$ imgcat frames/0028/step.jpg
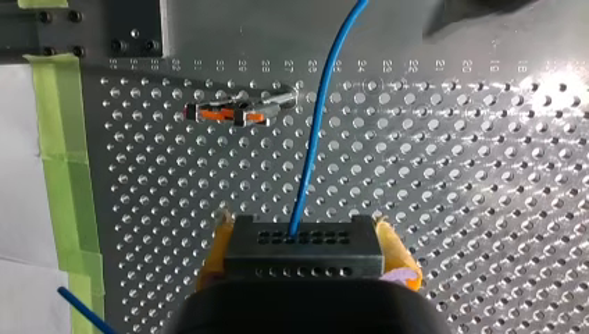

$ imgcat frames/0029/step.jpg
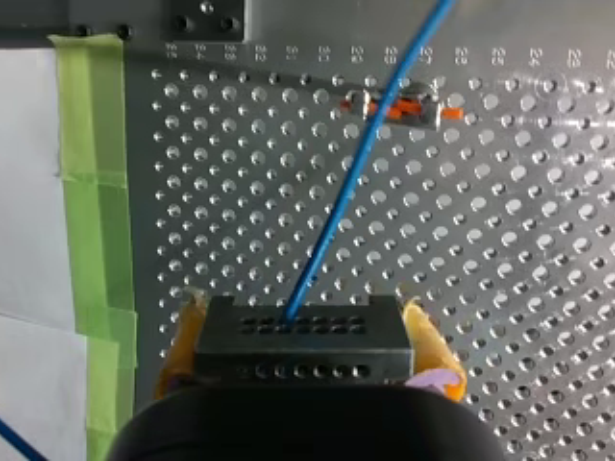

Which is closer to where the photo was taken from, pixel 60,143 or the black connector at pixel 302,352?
black connector at pixel 302,352

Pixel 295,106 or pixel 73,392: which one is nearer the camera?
pixel 295,106

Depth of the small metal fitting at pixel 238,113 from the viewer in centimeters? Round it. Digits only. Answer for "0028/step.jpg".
20

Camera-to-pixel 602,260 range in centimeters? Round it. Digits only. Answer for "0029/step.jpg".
35

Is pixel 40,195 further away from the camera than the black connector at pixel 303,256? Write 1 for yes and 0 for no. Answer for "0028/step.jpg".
1

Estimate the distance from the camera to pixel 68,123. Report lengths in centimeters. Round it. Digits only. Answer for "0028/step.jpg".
40

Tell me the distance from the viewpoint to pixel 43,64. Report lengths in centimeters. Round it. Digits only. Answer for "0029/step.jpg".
39

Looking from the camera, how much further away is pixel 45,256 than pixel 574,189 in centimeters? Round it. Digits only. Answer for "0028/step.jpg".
11

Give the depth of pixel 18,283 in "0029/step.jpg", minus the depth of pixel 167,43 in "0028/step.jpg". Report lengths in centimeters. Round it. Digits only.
8

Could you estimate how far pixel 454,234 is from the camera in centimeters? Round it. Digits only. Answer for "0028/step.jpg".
36

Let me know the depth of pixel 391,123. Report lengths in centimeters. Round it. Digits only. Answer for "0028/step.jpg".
34

